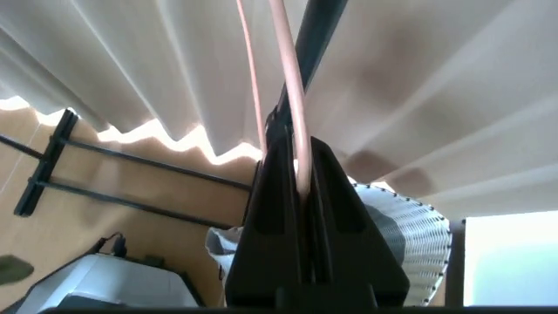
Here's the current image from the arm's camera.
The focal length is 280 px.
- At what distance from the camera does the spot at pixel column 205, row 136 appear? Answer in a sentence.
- The photo places the spot at pixel column 205, row 136 at a depth of 109.9 centimeters.
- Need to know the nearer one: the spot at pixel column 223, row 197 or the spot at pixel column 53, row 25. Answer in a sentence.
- The spot at pixel column 223, row 197 and the spot at pixel column 53, row 25 differ in depth, and the closer of them is the spot at pixel column 53, row 25.
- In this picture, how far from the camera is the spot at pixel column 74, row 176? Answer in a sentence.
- The spot at pixel column 74, row 176 has a depth from the camera of 101.8 centimeters.
